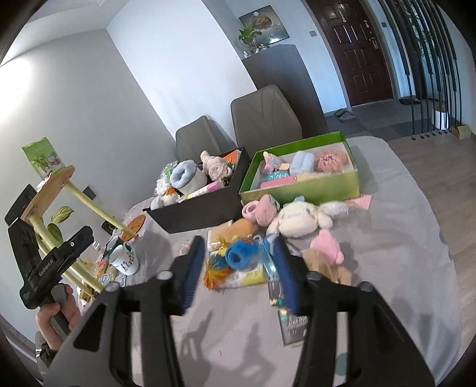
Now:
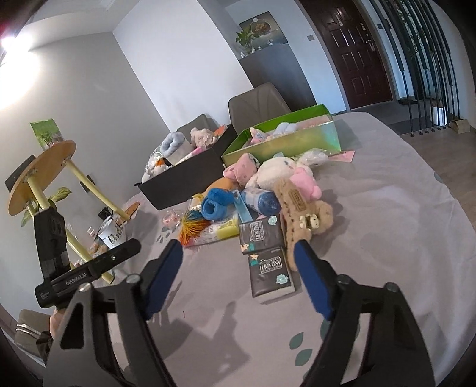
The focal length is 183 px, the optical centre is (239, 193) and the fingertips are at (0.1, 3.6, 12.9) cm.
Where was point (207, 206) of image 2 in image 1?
[231, 255]
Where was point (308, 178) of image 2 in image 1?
[332, 244]
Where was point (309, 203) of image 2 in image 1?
[332, 270]
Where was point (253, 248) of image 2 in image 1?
[281, 303]
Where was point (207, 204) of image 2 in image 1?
[231, 254]
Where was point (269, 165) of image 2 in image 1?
[292, 213]
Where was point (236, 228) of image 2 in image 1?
[262, 279]
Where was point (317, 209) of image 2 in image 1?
[339, 276]
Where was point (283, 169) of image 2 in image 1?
[306, 220]
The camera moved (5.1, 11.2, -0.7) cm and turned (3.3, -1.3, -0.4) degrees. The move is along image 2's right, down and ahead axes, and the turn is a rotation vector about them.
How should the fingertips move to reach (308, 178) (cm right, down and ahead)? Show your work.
Match in image 1: (332, 244)
Lens distortion: too large to triangulate
Depth: about 24.3 cm
Right of the camera: about 9.6 cm
Down from the camera: about -2.1 cm
Offset = (right, down, depth) - fingertips = (9.6, -2.1, 24.3) - (0.1, 3.6, 12.9) = (9.5, -5.7, 11.4) cm
Between the fingers? no
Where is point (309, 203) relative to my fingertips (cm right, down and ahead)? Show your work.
Match in image 1: (332, 270)
Lens distortion: too large to triangulate
Depth: about 22.3 cm
Right of the camera: about 9.0 cm
Down from the camera: about 1.3 cm
Offset = (right, down, depth) - fingertips = (9.0, 1.3, 22.3) - (0.1, 3.6, 12.9) = (8.9, -2.3, 9.4) cm
Between the fingers? no
